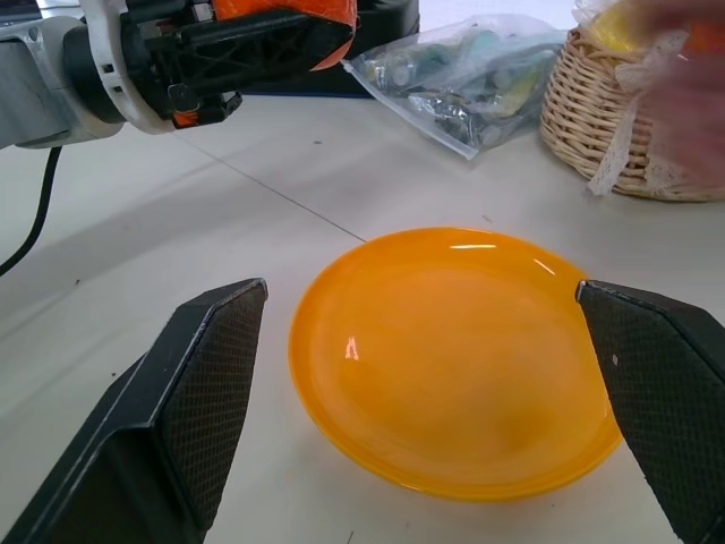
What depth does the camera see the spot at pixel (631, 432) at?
8 centimetres
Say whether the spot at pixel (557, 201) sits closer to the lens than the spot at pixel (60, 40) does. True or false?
False
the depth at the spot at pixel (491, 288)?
30 centimetres
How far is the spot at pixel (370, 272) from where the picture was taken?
31 centimetres
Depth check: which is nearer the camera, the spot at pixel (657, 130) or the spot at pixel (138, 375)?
The spot at pixel (138, 375)
